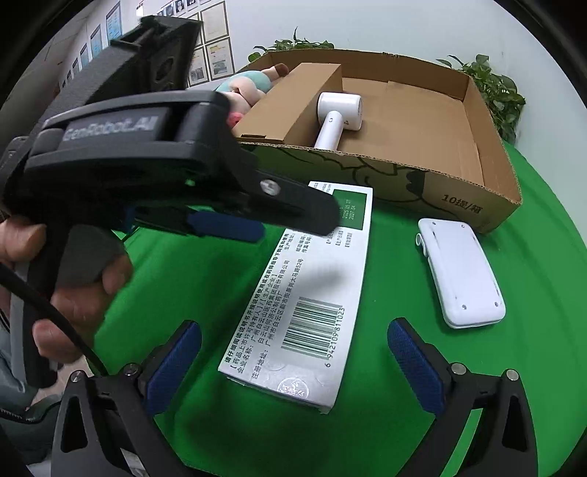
Please tell me whether the surface at (215, 247) or the surface at (431, 131) is farther from the camera.
=> the surface at (431, 131)
What depth would a depth sensor at the camera report for the surface at (401, 182)? No need to be exact.
=> 20 cm
Camera distance of the surface at (279, 123)? No need to be exact.
=> 25 cm
Who is nearer to the camera, the surface at (328, 434) or the surface at (425, 99)?
=> the surface at (328, 434)
Tell me how far into the scene the surface at (367, 354) sits, measured from the camera. No need to be exact.
=> 14 cm
